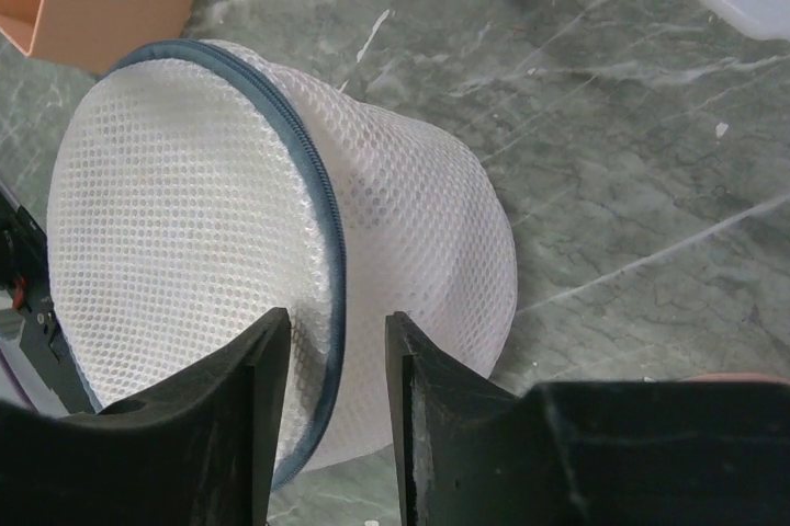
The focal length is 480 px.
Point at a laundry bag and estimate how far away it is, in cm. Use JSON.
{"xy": [255, 196], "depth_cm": 15.0}
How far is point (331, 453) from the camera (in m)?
0.160
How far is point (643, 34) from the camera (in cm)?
19.5
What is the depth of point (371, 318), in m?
0.152
